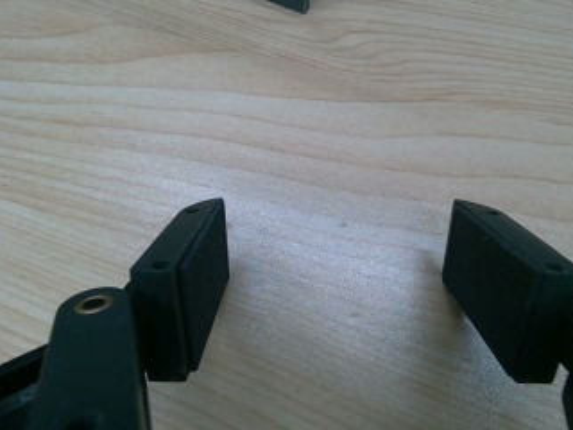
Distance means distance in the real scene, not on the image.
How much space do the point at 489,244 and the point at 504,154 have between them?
0.064m

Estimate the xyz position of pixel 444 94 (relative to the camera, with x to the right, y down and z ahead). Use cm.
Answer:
(5.7, -4.4, 13.7)

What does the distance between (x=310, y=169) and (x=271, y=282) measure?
0.039 m

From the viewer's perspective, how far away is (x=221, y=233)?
0.293 ft

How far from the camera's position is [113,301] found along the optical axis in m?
0.065

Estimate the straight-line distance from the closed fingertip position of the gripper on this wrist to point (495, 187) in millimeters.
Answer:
54

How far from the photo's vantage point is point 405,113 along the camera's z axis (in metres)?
0.134

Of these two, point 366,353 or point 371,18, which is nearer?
point 366,353

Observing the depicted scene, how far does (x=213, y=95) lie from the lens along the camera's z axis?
140 mm

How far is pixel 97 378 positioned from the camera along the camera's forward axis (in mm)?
51

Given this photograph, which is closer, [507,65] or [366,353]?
[366,353]

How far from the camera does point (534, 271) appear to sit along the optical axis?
0.206 feet

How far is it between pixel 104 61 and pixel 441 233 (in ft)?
0.449

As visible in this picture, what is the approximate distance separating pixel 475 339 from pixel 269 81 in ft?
0.353

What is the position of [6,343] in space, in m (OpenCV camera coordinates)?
(-0.072, 0.033, 0.103)

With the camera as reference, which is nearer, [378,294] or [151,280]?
[151,280]

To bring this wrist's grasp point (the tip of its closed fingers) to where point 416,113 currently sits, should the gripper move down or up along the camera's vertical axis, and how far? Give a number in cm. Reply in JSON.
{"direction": "up", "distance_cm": 4.2}

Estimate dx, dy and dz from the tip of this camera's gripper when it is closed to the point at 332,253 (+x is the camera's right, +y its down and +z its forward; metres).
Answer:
(-0.001, 0.004, -0.002)

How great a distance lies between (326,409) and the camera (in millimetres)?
92

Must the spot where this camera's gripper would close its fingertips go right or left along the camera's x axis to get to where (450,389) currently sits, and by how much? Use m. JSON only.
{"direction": "right", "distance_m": 0.025}

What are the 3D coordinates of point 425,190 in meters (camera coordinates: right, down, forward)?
(0.043, -0.008, 0.119)

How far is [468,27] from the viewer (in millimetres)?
155

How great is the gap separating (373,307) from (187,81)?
0.339 feet

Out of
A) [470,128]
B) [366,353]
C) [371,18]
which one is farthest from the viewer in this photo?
[371,18]

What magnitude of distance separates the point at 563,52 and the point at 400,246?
111mm

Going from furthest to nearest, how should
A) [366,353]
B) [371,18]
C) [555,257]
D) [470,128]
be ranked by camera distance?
[371,18], [470,128], [366,353], [555,257]

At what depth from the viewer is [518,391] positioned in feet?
0.299
